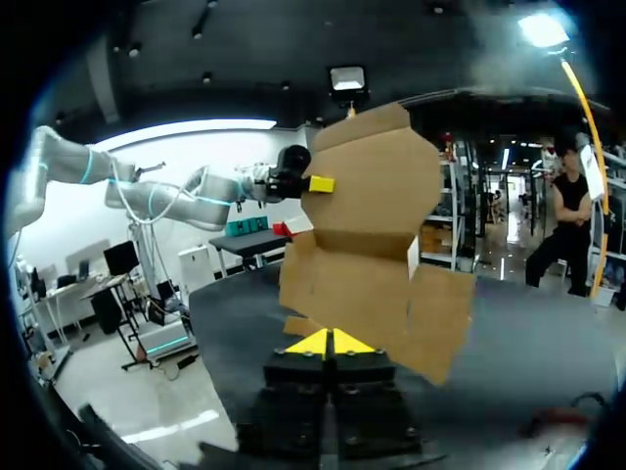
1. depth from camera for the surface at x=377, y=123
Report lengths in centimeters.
24.5 cm, roughly.
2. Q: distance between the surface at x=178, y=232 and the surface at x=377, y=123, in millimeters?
About 3070 mm.
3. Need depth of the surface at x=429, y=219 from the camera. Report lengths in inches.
The depth is 101.6 in.
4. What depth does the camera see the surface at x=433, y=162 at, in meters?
Around 0.195 m.
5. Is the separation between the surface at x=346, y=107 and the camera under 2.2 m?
yes
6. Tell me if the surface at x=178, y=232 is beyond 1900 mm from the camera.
yes
